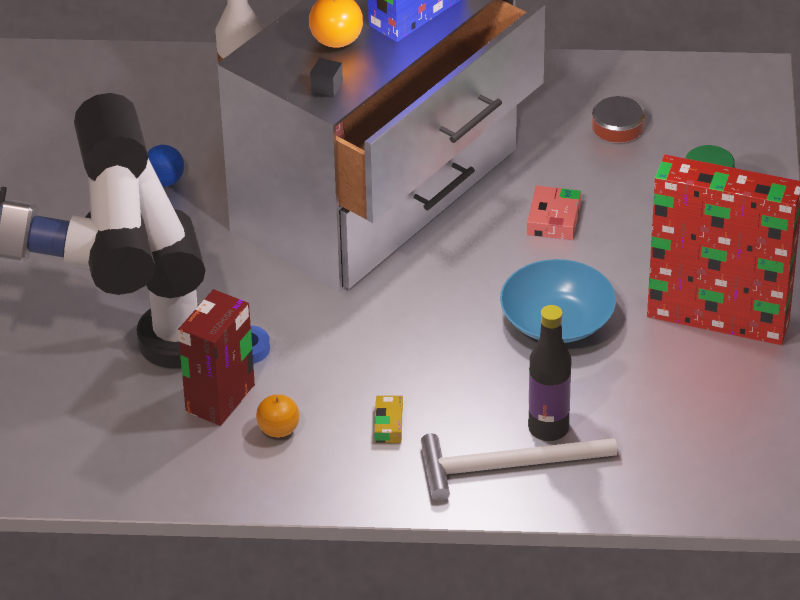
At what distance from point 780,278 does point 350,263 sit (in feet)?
2.140

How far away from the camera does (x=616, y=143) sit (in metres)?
4.835

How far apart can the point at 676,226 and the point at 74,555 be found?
1.512 metres

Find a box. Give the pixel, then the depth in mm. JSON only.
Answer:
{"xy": [216, 357], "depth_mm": 4296}

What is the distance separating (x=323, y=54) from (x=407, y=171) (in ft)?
0.711

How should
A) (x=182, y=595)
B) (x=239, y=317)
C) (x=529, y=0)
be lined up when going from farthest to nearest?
(x=529, y=0) > (x=182, y=595) > (x=239, y=317)

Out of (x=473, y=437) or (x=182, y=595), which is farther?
(x=182, y=595)

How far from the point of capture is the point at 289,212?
14.960ft

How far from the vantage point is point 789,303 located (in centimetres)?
447.8

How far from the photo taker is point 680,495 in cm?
427.7

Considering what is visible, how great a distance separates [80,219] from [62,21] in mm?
2353

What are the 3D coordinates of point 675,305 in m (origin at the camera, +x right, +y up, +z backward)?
(0.414, -0.008, -4.506)

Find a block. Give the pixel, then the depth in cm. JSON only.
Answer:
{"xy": [326, 77], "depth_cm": 438.8}

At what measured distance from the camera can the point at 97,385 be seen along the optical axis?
445.5cm

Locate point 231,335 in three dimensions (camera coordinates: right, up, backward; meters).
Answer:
(-0.243, -0.051, -4.316)

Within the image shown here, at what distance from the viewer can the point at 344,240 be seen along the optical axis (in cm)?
452.2

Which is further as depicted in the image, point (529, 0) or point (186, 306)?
point (529, 0)

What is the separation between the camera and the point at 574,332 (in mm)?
4515

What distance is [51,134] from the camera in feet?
15.989
